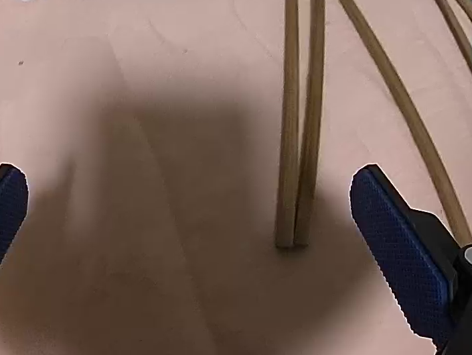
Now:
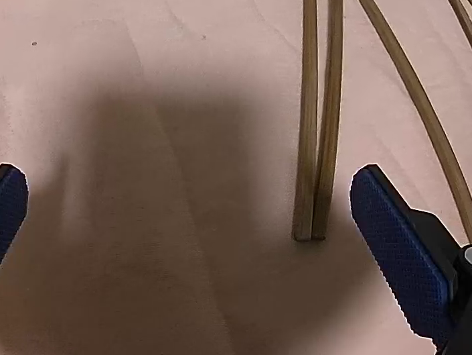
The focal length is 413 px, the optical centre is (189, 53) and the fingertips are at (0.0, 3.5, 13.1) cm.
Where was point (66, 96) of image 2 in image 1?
[53, 113]
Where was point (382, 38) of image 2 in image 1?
[366, 43]
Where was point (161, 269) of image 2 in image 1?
[147, 278]
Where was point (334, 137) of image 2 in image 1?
[315, 145]
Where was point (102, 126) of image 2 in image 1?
[89, 140]
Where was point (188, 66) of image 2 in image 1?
[171, 79]
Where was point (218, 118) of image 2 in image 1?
[202, 129]
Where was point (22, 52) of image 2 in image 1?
[9, 72]
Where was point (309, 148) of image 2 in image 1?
[291, 157]
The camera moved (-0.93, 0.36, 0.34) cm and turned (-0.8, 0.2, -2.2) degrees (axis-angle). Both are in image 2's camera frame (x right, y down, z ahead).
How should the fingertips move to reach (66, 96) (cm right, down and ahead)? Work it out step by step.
Match in image 1: (53, 113)
Lens distortion: too large to triangulate
Depth ~ 17.8 cm
Right of the camera ~ -5.5 cm
Down from the camera ~ 1.9 cm
From the fingertips = (right, down, depth) - fingertips = (-5.5, 1.9, 17.8) - (0.0, 3.5, 13.1) = (-5.5, -1.6, 4.7) cm
Between the fingers? no
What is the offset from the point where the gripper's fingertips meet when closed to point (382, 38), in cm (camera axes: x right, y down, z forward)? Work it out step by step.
Match in image 1: (366, 43)
Lens distortion: too large to triangulate
Depth ~ 21.7 cm
Right of the camera ~ 11.0 cm
Down from the camera ~ -0.9 cm
From the fingertips = (right, down, depth) - fingertips = (11.0, -0.9, 21.7) - (0.0, 3.5, 13.1) = (11.0, -4.4, 8.6) cm
Between the fingers? no
